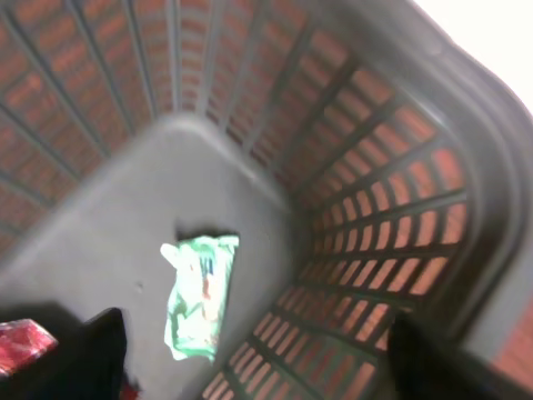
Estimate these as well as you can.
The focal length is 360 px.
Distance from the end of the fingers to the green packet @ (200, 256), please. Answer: 25.3 cm
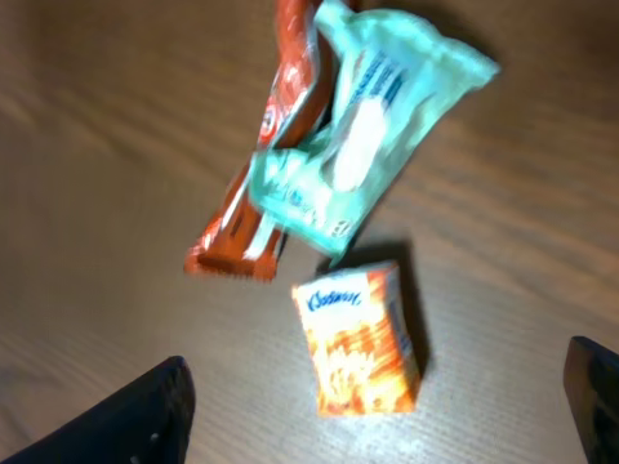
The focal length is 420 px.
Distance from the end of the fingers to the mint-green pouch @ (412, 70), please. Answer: 13.5 cm
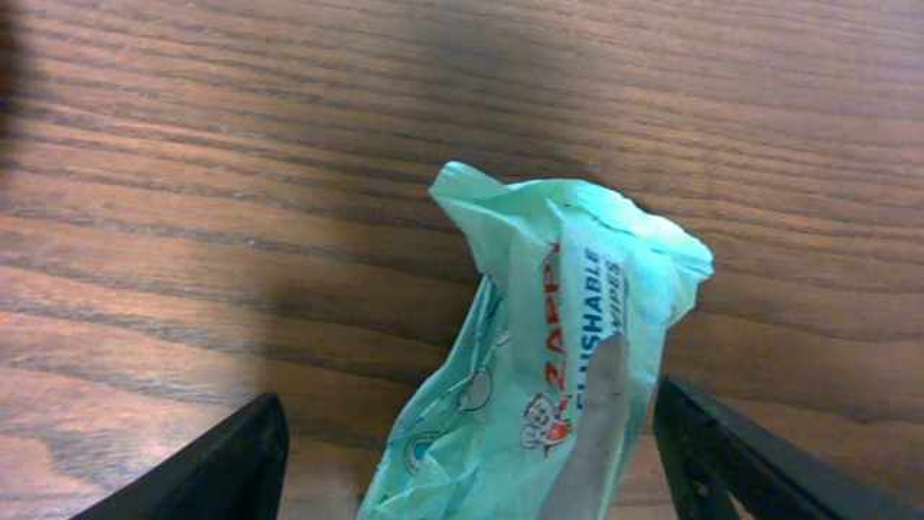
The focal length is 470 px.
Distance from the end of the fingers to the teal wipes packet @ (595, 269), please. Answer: 4.3 cm
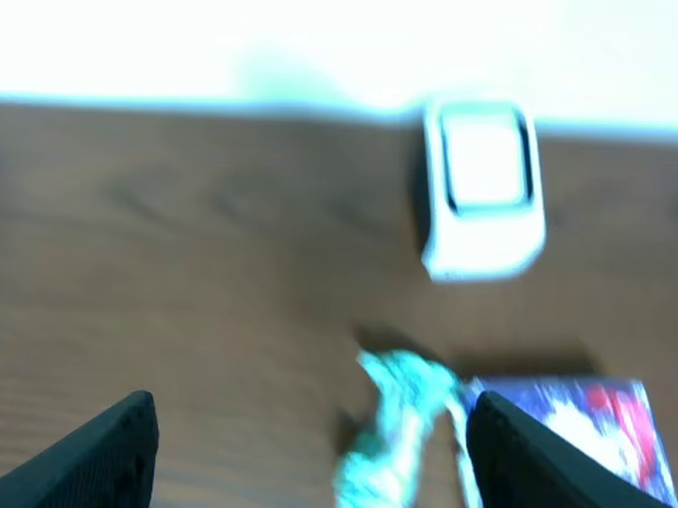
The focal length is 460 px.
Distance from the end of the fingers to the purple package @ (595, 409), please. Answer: 28.7 cm
